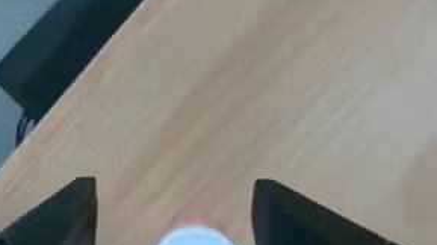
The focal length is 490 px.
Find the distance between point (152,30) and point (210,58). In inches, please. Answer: Roughly 1 inch
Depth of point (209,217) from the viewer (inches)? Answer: Roughly 8 inches
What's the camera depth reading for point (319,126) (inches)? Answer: Roughly 8 inches
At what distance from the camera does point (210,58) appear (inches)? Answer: Roughly 8 inches
